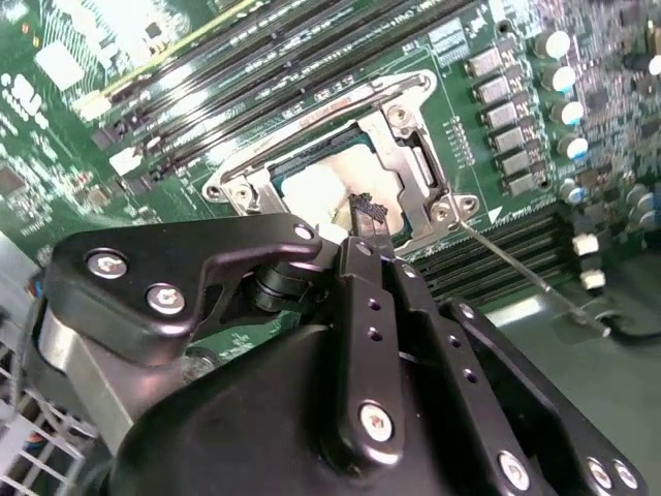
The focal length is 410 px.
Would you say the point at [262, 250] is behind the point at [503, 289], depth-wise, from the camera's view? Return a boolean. False
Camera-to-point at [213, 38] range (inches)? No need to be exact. 6 in.
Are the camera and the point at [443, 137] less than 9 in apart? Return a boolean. True
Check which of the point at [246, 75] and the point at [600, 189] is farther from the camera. The point at [600, 189].
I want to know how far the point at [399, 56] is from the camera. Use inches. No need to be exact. 6 in.
